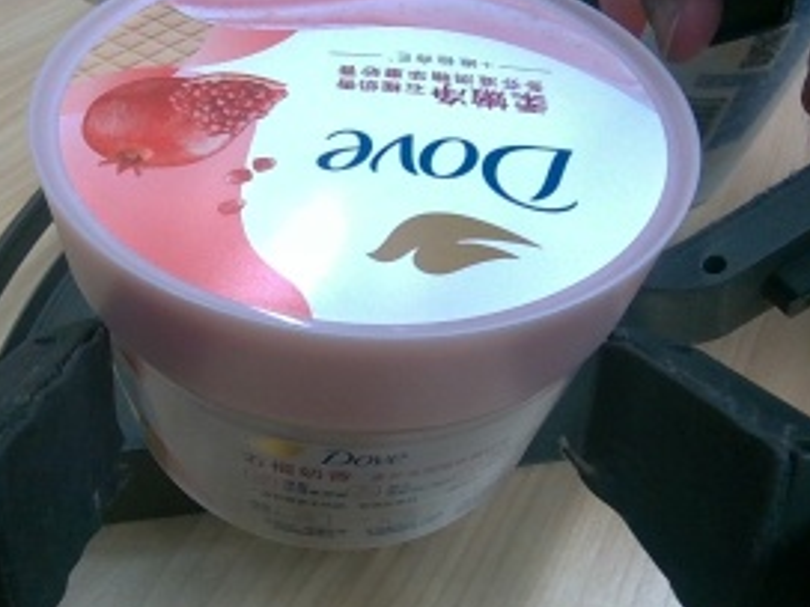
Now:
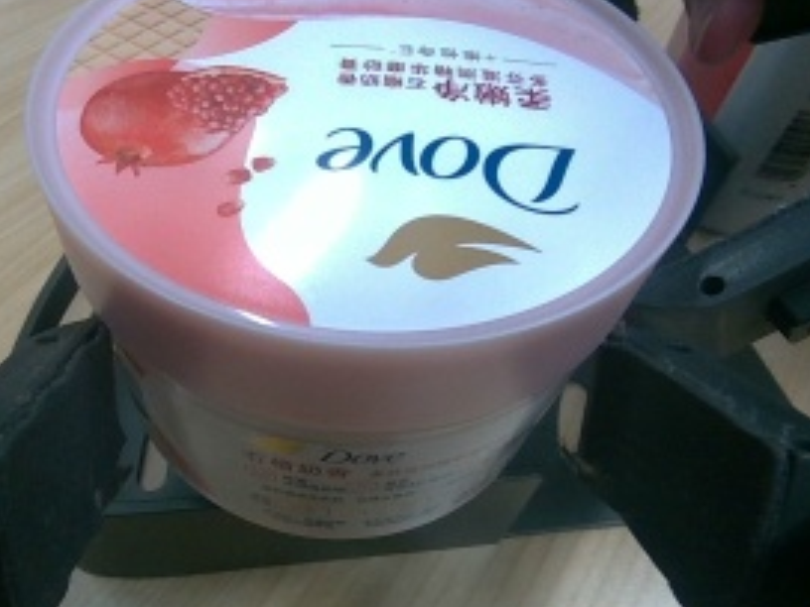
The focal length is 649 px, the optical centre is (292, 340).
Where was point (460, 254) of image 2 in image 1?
moved
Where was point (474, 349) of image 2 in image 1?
moved
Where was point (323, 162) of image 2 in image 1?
moved
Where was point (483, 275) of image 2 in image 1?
moved
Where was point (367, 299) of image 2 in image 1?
moved
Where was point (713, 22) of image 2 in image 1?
moved
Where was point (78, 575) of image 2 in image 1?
hidden
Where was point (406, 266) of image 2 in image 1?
moved
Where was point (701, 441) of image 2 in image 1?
on the gripper
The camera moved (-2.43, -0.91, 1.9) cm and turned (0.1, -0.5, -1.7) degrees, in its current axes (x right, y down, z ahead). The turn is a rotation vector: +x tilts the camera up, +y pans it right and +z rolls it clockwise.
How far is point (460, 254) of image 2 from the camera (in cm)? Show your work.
In image 1: it moved, so can't triangulate
Depth ≈ 6.9 cm
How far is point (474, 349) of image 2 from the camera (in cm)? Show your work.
In image 1: it moved, so can't triangulate
Depth ≈ 6.3 cm
